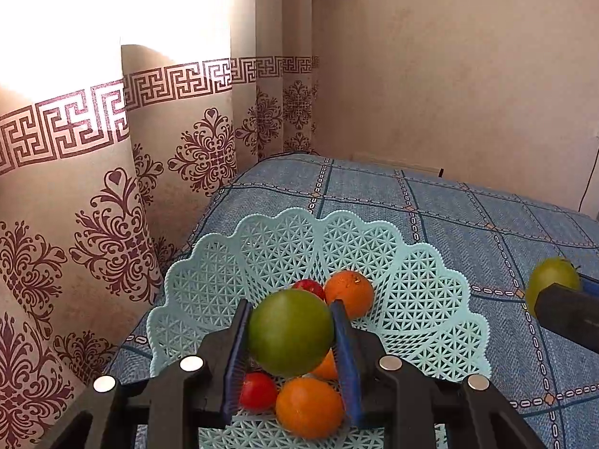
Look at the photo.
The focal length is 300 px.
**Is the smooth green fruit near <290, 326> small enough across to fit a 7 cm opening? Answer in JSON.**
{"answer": true}

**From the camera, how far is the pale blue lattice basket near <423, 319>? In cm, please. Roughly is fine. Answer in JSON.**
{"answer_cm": 21}

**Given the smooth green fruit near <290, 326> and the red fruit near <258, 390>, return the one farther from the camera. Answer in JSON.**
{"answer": "red fruit"}

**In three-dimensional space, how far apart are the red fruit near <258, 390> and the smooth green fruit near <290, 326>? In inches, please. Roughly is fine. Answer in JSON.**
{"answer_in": 3}

